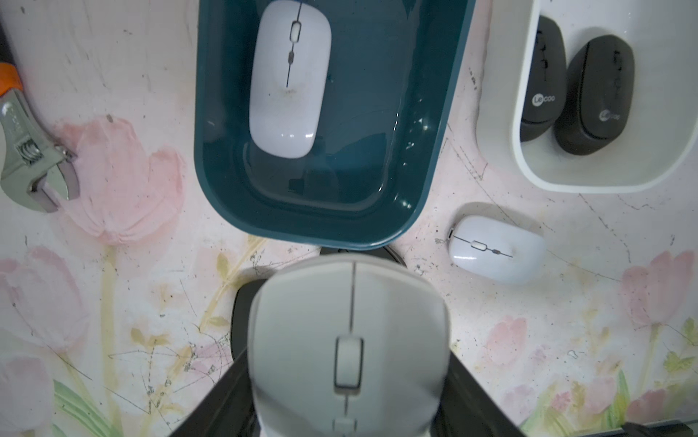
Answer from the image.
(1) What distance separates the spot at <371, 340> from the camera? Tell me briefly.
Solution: About 6.3 cm from the camera.
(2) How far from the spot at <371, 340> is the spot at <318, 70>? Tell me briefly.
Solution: I'd say 18.8 cm.
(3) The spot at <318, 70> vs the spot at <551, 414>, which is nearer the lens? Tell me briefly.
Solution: The spot at <318, 70> is nearer.
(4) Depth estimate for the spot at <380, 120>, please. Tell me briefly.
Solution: That's 22.6 cm.
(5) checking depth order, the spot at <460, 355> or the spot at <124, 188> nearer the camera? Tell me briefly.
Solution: The nearer one is the spot at <124, 188>.
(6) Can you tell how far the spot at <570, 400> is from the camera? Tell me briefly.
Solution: The spot at <570, 400> sits about 33.9 cm away.
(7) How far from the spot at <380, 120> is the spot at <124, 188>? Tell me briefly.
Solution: Roughly 23.9 cm.
